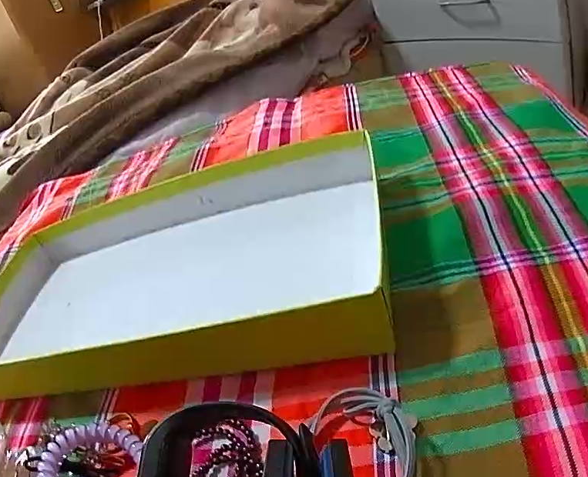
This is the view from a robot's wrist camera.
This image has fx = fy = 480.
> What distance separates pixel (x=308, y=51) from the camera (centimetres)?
It's about 84.2 cm away.
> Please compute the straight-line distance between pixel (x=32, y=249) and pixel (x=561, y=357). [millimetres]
About 374 mm, straight-line.
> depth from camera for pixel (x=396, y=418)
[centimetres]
Depth: 15.5 cm.
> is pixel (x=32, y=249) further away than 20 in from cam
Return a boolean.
False
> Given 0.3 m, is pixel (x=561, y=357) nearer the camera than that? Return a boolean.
True
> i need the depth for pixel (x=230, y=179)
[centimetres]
Its depth is about 31.5 cm.
